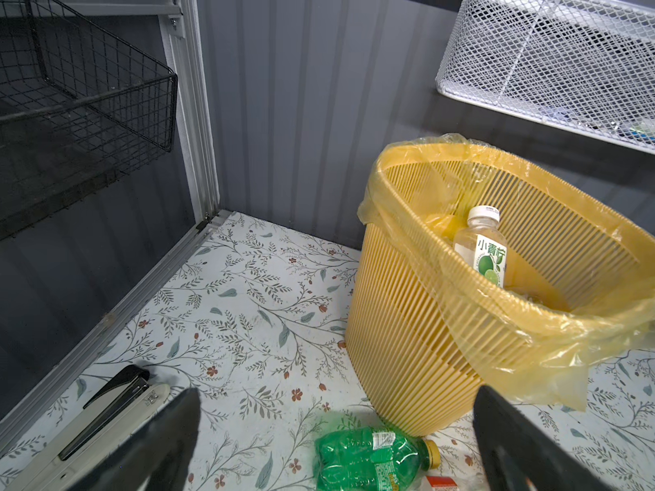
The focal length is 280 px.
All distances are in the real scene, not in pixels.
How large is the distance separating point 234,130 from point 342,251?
33.1 cm

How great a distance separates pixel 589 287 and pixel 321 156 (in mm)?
456

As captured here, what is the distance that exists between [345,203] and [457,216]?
0.824ft

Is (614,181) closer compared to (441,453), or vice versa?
(441,453)

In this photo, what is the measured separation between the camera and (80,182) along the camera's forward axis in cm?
23.6

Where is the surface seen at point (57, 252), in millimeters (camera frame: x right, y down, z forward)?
(-368, 9, 388)

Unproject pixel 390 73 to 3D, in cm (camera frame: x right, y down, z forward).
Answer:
(10.4, -26.1, 44.5)

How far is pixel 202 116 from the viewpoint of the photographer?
56.4 centimetres

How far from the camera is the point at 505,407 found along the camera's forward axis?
0.079 m

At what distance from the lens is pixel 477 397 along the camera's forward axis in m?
0.090

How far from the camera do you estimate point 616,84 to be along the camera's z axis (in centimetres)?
34.1

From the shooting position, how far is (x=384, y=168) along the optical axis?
0.319 metres

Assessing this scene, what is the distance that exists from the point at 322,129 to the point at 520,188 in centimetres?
34.4

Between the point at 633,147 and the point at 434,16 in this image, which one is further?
the point at 434,16

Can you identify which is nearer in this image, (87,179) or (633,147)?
(87,179)

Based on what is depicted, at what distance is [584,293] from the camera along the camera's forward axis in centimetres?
30.6

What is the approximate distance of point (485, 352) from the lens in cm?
20.9
